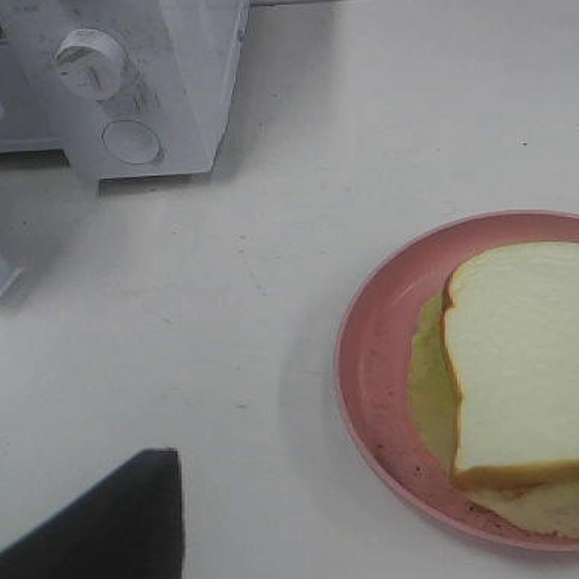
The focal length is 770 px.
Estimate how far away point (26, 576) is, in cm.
8.0
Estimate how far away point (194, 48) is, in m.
0.491
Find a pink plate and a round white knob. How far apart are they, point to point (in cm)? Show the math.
Pink plate: at (381, 317), depth: about 43.8 cm
Round white knob: at (90, 59), depth: about 43.6 cm
Gap in the image plane: about 21.9 cm
Depth gap = 43.8 - 43.6 = 0.2 cm
Straight-line distance = sqrt(gap in the image plane^2 + depth gap^2) = sqrt(21.9^2 + 0.2^2) = 21.9 cm
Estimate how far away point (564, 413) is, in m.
0.353
